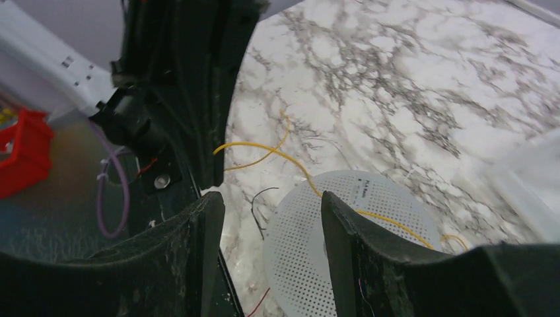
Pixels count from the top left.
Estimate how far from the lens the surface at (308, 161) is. Looks like 47.5 cm.
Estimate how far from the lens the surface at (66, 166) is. Looks like 58.6 cm.
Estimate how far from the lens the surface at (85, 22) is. Looks like 60.3 cm.
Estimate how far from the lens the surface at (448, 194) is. Looks like 40.0 cm.
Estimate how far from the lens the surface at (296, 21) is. Looks like 68.9 cm.
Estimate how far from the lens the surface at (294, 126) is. Looks like 52.1 cm.
